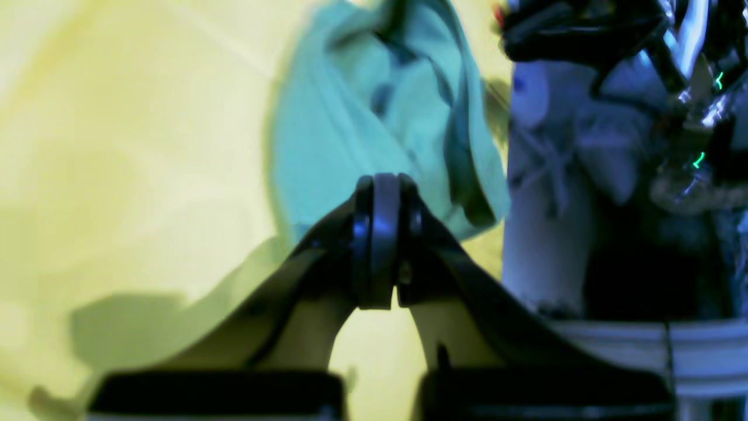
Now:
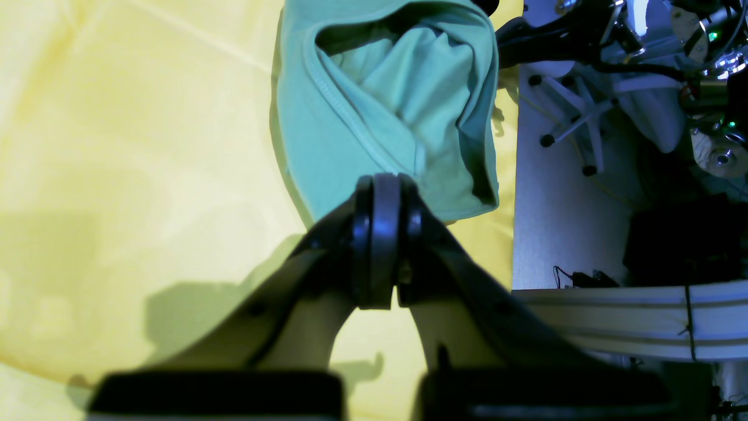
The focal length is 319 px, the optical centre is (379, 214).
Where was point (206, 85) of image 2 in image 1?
[209, 80]
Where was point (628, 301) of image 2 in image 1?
[609, 336]
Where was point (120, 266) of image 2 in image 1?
[88, 264]
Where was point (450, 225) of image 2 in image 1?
hidden
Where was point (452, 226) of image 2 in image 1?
hidden
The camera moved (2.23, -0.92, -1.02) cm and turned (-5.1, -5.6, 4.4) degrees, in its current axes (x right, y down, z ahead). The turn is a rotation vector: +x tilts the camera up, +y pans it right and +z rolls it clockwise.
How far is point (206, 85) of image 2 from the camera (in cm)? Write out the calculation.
In image 1: (209, 80)
Lens distortion: small
Corrected for the turn = (209, 80) rotated by (5.1, 5.6, -4.4) degrees = (231, 65)
Shift in x = 231 - 206 = 25 px
Pixels from centre = 231 - 379 = -148 px
Depth = (focal length · move right - pixels from centre · move ahead) / shift = (319 · 2.23 - (-148) · (-1.02)) / 25 = (711.37 - 150.96) / 25 = 560.41 / 25 = 22.4 cm
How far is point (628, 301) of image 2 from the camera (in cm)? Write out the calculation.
In image 1: (609, 336)
Lens distortion: small
Corrected for the turn = (609, 336) rotated by (5.1, 5.6, -4.4) degrees = (661, 293)
Shift in x = 661 - 628 = 33 px
Pixels from centre = 661 - 379 = 282 px
Depth = (focal length · move right - pixels from centre · move ahead) / shift = (319 · 2.23 - 282 · (-1.02)) / 33 = (711.37 - (-287.64)) / 33 = 999.01 / 33 = 30.3 cm
